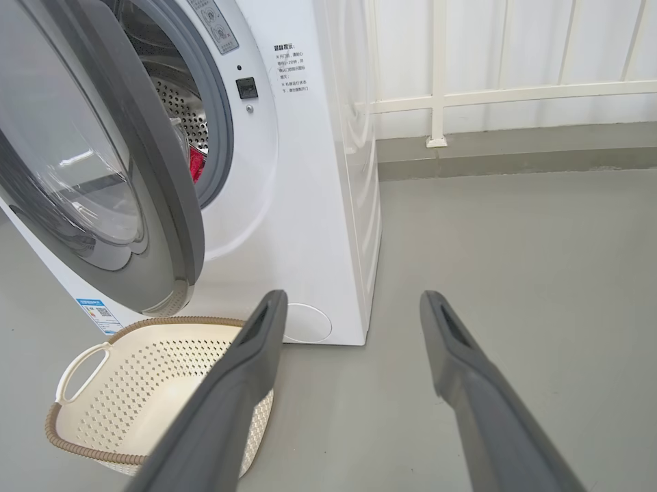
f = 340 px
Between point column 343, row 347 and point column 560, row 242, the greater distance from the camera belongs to point column 560, row 242.
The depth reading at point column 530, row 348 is 58 centimeters.
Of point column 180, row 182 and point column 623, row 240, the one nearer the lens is point column 180, row 182.
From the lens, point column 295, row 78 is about 38 centimeters away.
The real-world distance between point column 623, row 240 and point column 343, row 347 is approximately 74 centimeters.
